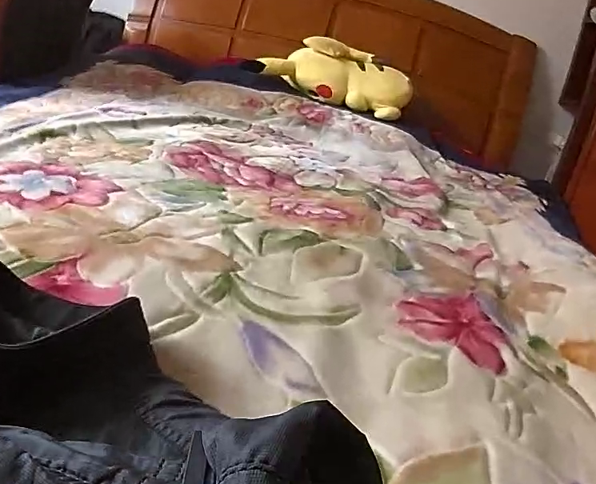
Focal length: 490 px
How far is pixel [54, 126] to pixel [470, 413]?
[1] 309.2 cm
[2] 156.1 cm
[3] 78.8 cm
[3] 78.8 cm
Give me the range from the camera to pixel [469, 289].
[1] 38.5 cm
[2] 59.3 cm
[2] 59.3 cm
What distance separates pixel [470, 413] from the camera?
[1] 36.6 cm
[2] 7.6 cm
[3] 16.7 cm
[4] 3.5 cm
[1] 36.6 cm
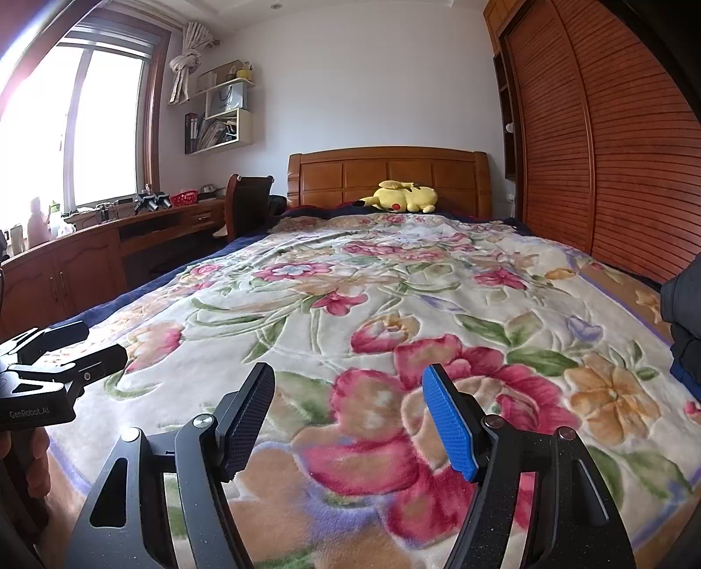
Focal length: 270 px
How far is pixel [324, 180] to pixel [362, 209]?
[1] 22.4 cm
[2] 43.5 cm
[2] 43.5 cm
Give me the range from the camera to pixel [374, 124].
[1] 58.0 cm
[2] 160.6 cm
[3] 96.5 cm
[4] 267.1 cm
[2] 160.6 cm
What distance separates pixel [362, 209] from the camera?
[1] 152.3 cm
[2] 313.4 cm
[1] 152.3 cm
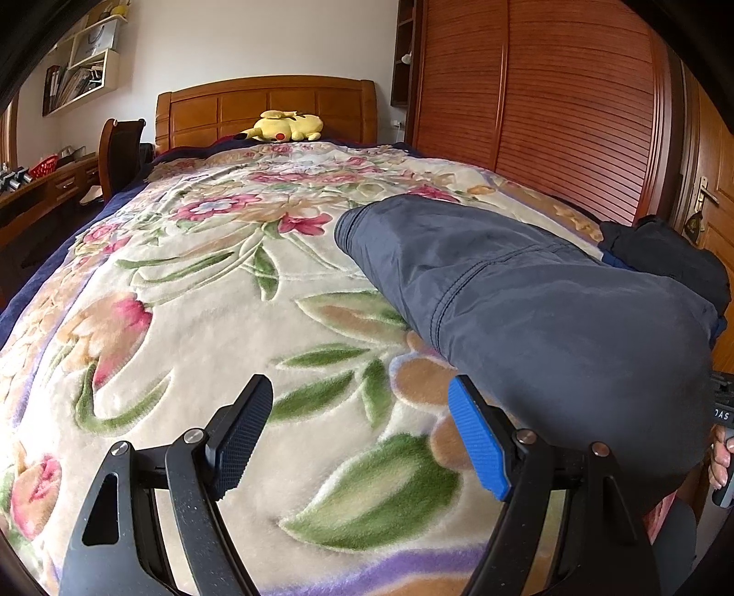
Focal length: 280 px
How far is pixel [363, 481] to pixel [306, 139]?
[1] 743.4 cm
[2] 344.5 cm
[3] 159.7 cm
[3] 159.7 cm
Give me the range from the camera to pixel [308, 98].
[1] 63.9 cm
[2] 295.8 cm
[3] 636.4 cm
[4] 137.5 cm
[4] 137.5 cm
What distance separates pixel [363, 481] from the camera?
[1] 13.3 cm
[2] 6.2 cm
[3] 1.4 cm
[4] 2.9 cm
[1] 13.3 cm
